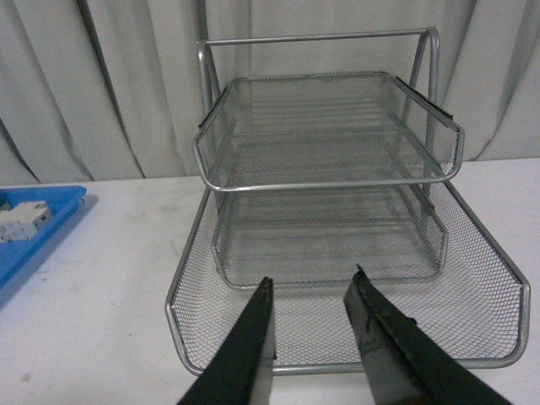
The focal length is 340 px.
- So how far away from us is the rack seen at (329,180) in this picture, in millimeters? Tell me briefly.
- 319 mm from the camera.
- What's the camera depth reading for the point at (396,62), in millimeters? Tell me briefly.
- Roughly 538 mm.
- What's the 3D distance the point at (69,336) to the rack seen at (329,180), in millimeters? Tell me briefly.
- About 338 mm, straight-line.
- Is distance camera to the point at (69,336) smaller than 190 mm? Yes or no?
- no
